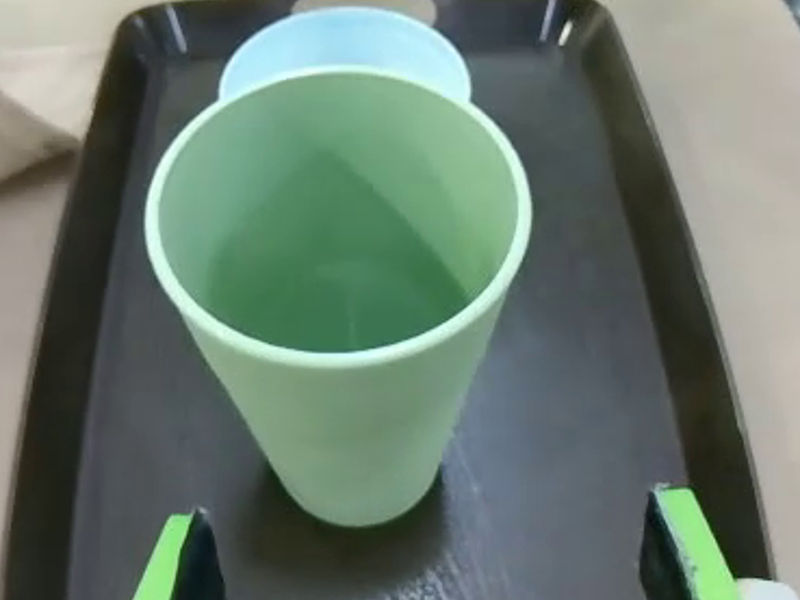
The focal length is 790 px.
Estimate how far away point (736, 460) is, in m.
0.278
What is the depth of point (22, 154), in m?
0.382
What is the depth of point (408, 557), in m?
0.281
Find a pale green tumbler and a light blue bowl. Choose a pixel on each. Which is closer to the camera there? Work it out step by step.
Pale green tumbler: at (341, 215), depth: about 23.8 cm
Light blue bowl: at (326, 37), depth: about 36.7 cm
Depths: 23.8 < 36.7
Closer to the camera: pale green tumbler
